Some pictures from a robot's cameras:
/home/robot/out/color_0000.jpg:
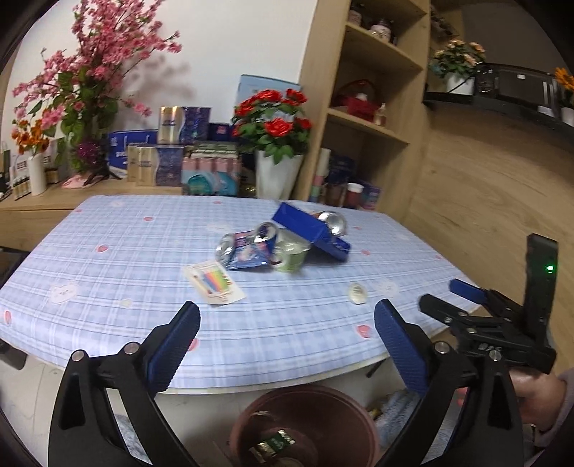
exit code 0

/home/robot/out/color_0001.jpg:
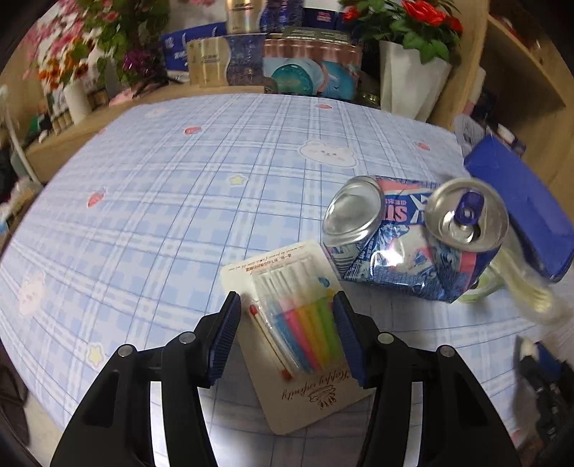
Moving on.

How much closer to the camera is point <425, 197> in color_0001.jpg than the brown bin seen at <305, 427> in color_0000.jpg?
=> 303 mm.
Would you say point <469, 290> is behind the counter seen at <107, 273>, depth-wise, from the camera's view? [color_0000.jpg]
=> No.
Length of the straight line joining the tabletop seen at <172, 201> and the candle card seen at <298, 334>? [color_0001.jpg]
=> ~153 mm.
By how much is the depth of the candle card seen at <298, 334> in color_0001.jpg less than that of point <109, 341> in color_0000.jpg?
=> 77 mm.
